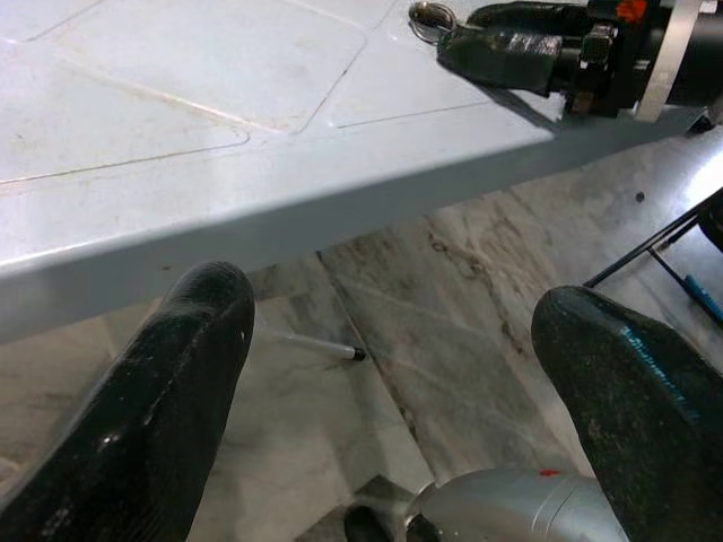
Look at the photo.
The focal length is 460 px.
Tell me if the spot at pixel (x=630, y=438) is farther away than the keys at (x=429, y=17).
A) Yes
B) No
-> B) No
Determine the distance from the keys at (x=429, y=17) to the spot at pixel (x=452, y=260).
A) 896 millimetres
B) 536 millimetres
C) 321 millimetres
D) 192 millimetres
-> A) 896 millimetres
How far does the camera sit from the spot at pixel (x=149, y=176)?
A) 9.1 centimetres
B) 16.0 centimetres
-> B) 16.0 centimetres
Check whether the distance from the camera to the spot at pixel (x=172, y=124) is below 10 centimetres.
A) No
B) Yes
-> A) No
